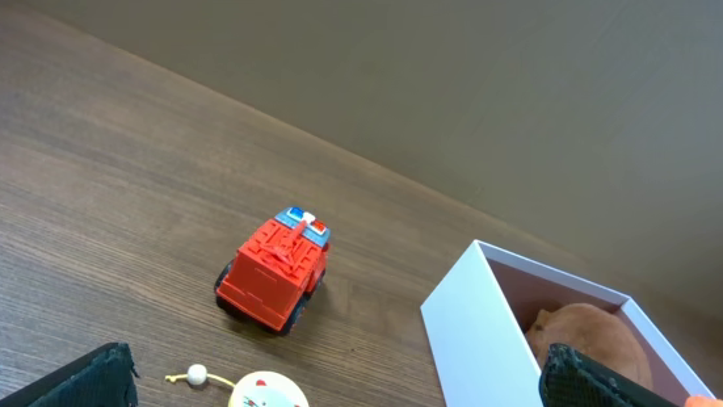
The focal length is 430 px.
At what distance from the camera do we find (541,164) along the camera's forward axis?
638mm

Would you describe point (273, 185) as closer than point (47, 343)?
No

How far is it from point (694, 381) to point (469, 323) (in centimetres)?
19.2

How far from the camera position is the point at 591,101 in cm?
58.8

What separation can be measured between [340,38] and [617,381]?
53.7 centimetres

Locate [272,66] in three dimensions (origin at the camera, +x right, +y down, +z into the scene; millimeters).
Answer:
(-119, -183, 567)

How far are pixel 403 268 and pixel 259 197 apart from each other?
0.168 meters

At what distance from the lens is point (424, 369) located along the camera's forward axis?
0.347 m

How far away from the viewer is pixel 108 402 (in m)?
0.082

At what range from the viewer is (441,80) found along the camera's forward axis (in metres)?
0.576

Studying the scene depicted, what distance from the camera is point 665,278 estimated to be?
2.453 ft

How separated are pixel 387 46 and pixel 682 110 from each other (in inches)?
16.05

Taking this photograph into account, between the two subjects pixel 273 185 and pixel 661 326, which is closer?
pixel 273 185

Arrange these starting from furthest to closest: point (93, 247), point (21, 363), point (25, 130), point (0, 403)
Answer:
1. point (25, 130)
2. point (93, 247)
3. point (21, 363)
4. point (0, 403)

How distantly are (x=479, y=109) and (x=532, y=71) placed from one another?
7.9 cm

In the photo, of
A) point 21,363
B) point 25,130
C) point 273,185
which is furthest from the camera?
point 273,185

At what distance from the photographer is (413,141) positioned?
622mm

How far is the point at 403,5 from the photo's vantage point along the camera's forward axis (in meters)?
0.528

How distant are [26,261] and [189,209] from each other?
0.131 metres

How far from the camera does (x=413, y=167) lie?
2.112 ft

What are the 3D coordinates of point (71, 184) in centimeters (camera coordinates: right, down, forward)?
(-23.1, -1.5, 32.7)

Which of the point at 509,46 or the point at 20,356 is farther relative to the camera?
the point at 509,46

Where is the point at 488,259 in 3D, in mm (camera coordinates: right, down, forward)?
(111, 49, 377)
